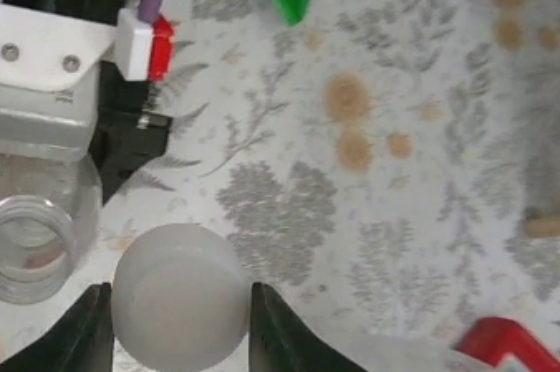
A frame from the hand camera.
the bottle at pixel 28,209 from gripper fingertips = 6 centimeters
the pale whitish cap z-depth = 15 centimeters
